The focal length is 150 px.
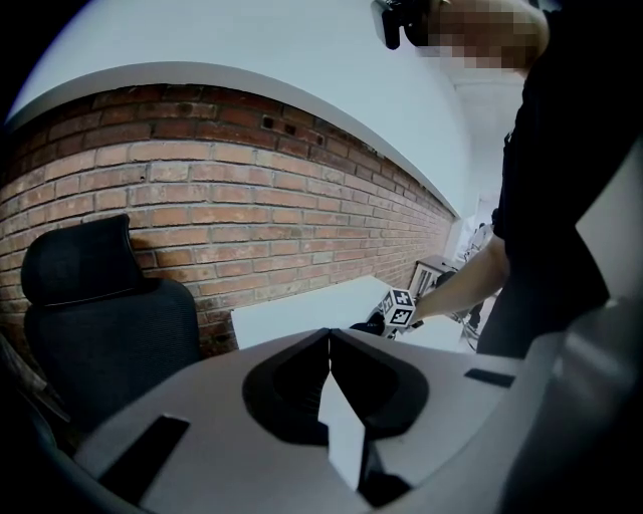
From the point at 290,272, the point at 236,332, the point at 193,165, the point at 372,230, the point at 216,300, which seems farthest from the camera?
the point at 372,230

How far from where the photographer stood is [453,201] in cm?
141.4

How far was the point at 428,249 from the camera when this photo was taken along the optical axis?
5.488 feet

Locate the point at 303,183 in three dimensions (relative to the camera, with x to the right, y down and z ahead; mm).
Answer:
(-69, -262, 509)

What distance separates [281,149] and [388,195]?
0.65 meters

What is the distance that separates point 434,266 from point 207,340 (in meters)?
1.85

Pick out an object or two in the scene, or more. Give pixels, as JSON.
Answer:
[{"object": "black office chair", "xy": [99, 321]}]

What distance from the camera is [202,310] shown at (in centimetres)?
43.0

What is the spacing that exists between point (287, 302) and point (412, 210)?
1117 mm

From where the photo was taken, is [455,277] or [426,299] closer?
[455,277]

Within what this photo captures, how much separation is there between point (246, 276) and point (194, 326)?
0.25 metres

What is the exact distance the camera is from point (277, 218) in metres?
0.50

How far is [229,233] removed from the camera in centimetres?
42.1

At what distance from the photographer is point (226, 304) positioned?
48.0 cm

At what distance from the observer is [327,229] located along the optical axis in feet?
2.10

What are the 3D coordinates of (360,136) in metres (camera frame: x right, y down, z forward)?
(0.142, -0.464, 0.485)

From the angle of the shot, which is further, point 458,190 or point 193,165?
point 458,190

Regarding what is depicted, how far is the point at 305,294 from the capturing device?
675 millimetres
